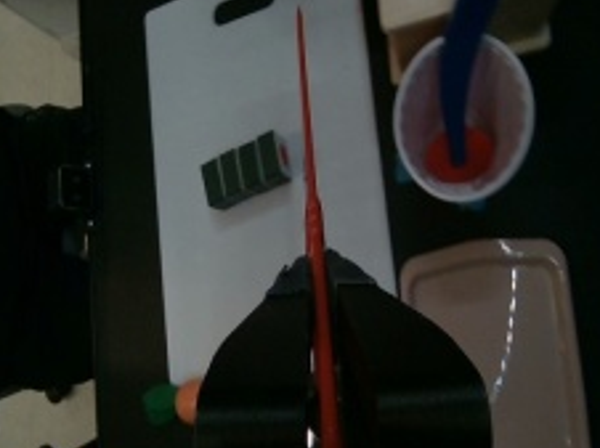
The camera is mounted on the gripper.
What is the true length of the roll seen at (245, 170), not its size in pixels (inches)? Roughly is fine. 4 inches
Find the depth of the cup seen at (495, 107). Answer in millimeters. 354 millimeters
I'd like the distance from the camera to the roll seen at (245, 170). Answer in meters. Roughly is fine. 0.44 meters
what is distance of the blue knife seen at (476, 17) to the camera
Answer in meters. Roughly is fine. 0.30 meters
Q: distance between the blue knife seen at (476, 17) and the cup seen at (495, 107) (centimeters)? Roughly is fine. 8 centimeters
